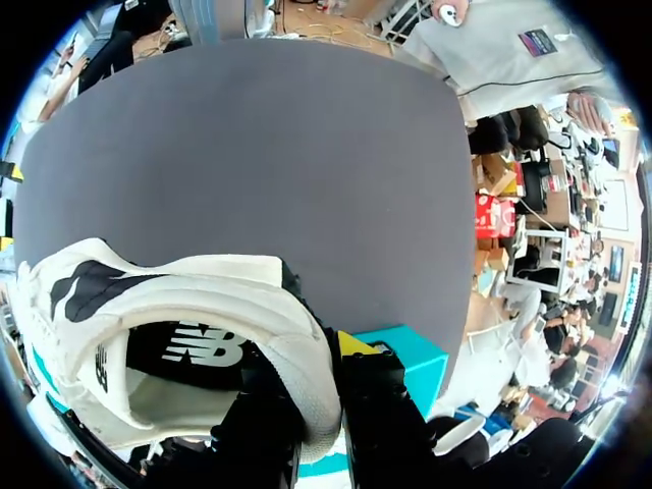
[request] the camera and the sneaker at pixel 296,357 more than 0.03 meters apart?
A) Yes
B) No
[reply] A)
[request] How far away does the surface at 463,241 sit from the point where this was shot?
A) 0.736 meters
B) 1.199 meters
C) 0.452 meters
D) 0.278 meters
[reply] C)
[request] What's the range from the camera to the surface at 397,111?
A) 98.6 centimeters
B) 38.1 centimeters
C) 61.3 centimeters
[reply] B)
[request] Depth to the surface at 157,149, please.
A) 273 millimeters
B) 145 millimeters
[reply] A)
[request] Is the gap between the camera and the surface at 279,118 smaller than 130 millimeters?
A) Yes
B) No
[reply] B)
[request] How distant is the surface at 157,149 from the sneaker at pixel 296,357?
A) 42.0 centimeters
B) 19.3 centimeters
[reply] A)
